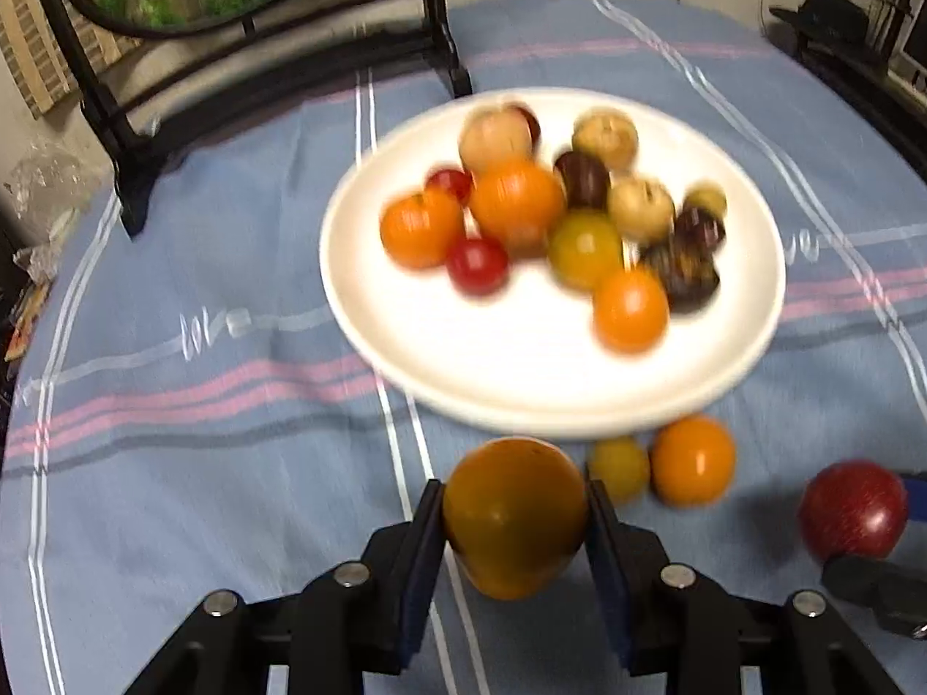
If someone said the bright orange near (421, 227) is nearer the camera than the brown-orange round fruit near (514, 497), would they be right or wrong?
wrong
Would the brown-orange round fruit near (514, 497) need a longer hook than the bright orange near (421, 227) to pull it in to the camera?
no
